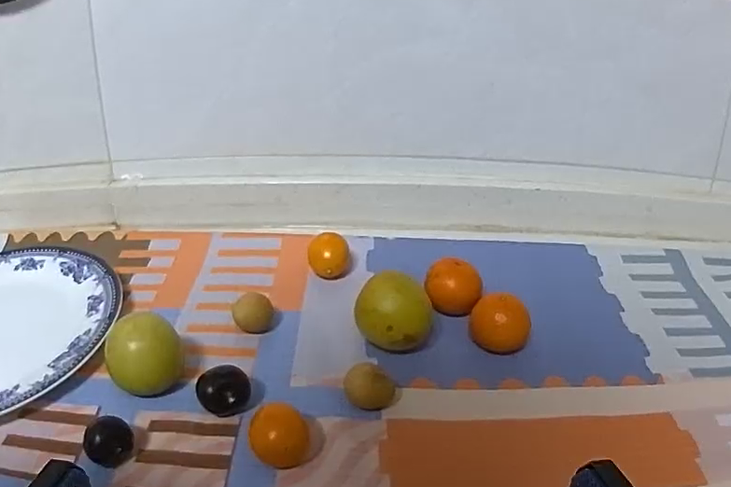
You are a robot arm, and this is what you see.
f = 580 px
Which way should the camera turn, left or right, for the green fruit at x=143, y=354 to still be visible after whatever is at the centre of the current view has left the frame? left
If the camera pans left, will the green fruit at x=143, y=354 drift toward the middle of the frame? yes
